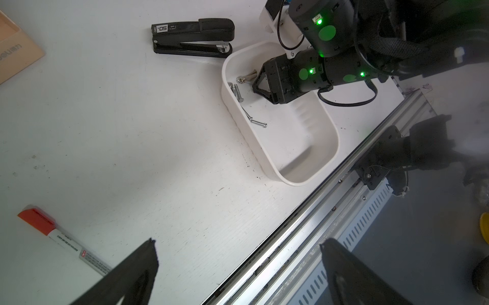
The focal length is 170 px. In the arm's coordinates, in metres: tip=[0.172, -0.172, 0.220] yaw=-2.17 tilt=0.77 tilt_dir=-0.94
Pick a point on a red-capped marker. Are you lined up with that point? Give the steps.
Red-capped marker: pixel (63, 240)
Where the gripper would land if it went straight down: (203, 213)
Offset right in the image ≈ -0.181 m
Offset up in the image ≈ -0.027 m
Image right, in the arm's axes = (cos(yaw), sin(yaw)) = (cos(-2.17), sin(-2.17)) = (-0.564, -0.826)
Image up, in the arm's axes = (-sin(yaw), cos(yaw)) = (0.826, -0.564)
Move = offset right · image right + offset up · image up = -0.181 · (-0.564, -0.826) + (-0.027) · (0.826, -0.564) = (0.080, 0.165) m
Target = tip + move = (0.172, -0.172) + (0.080, 0.165) = (0.252, -0.007) m
Distance to move = √(0.080² + 0.165²) = 0.183 m
Lined up (within 0.02 m)? 0.183 ≥ 0.02, so no
